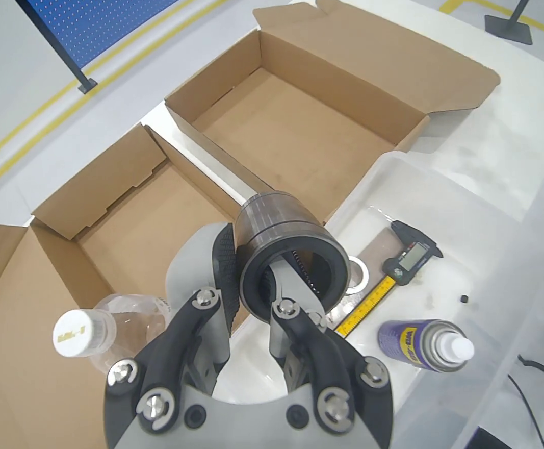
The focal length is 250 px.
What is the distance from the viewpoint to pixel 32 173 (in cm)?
144.0

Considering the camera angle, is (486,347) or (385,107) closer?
(486,347)

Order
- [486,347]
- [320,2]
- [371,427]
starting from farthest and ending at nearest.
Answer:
[320,2] → [486,347] → [371,427]

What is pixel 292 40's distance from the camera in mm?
415

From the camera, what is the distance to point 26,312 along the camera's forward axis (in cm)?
27.3

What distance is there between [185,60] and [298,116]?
1.783m

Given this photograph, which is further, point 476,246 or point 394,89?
point 394,89

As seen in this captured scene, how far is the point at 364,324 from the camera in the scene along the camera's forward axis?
0.300 metres

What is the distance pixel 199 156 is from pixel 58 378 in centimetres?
36.9

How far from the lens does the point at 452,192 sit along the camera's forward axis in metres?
0.267

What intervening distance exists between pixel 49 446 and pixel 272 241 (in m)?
0.397

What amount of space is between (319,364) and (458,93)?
0.467 metres

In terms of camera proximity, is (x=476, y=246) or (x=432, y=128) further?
(x=432, y=128)

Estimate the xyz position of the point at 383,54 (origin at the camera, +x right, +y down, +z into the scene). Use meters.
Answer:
(0.186, -0.286, 0.435)

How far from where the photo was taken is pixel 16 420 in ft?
0.807

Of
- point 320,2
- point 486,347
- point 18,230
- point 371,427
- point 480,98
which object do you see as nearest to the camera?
point 371,427

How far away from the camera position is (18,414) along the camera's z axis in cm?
24.7

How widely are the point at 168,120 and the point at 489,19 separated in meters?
2.379

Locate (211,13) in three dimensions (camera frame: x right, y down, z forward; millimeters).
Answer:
(-487, -1714, 1977)

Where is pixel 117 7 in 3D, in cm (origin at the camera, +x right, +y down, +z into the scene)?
(-110.8, -157.9, 166.2)

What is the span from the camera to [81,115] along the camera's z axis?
5.292 feet

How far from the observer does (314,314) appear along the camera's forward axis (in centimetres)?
9.1

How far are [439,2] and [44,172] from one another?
298.2 centimetres
